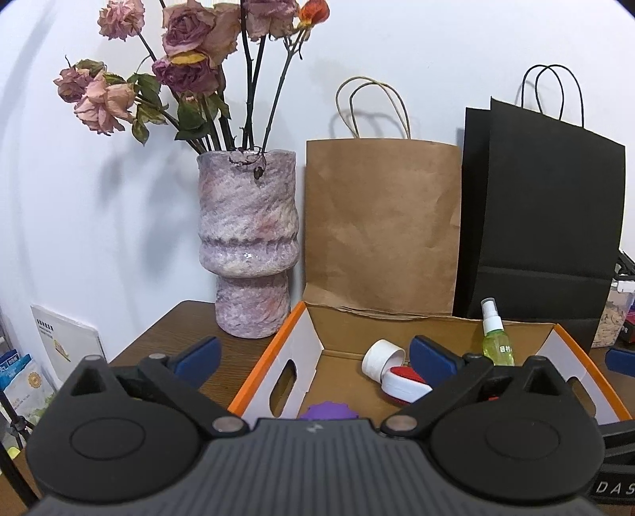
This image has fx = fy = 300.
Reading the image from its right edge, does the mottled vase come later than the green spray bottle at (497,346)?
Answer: yes
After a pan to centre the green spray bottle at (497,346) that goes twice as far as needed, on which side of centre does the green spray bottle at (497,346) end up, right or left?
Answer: left
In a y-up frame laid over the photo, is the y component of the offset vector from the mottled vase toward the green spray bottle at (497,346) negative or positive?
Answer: negative
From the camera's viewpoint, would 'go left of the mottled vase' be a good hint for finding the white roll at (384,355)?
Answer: no
